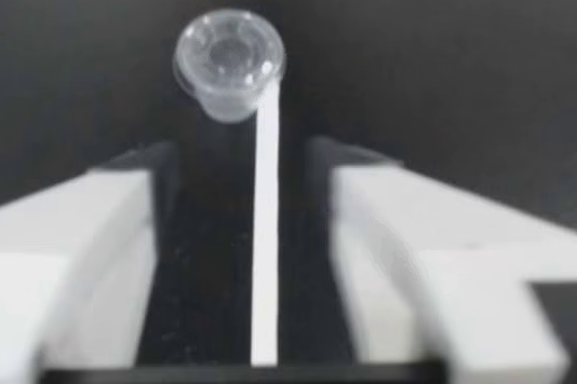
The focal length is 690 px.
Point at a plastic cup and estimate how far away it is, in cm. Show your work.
Location: (229, 52)
Edges: (193, 96), (267, 22)
Apparent size = sqrt((267 - 193)^2 + (96 - 22)^2) = 105 px
Physical size: about 4.3 cm
Depth = focal length * physical size / apparent size = 690 * 4.3 / 105 = 28.3 cm
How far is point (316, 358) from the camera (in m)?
0.247
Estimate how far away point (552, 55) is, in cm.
31.9
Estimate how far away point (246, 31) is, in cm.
27.9
